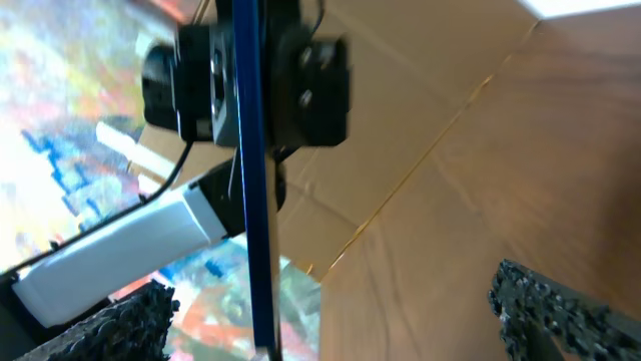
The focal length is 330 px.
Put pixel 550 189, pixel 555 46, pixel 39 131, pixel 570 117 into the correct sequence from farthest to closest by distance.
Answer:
pixel 39 131 > pixel 555 46 > pixel 570 117 > pixel 550 189

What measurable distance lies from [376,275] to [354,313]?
0.088m

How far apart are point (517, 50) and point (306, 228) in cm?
63.1

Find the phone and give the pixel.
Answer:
(246,181)

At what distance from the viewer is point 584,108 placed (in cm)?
42.1

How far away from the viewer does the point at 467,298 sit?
1.373ft

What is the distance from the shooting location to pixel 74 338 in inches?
2.52

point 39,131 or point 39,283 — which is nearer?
point 39,283

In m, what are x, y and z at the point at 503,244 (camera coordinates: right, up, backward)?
(0.239, -0.084, -0.416)

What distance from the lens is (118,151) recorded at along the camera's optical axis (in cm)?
85.2

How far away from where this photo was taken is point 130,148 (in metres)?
0.839

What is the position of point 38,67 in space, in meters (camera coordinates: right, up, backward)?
(-0.680, 0.271, -0.785)

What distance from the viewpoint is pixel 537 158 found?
0.446 m

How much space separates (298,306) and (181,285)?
36.5 cm

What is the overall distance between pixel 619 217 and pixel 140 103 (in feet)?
2.991

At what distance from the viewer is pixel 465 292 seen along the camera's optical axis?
0.428 metres

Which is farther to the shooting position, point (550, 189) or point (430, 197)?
point (430, 197)

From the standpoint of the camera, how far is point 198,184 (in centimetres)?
26.7
